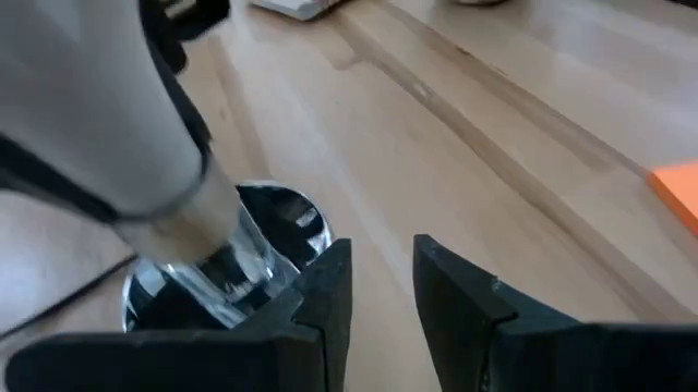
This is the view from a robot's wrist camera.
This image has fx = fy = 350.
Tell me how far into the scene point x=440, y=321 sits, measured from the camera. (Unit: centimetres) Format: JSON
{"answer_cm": 8.0}
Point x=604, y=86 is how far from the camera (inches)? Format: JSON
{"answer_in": 8.2}
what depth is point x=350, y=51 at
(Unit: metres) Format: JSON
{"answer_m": 0.293}
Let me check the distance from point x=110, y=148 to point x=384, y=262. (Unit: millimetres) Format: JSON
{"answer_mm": 115}
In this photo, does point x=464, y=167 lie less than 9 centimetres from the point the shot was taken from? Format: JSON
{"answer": false}
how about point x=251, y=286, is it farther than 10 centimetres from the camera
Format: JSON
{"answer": true}
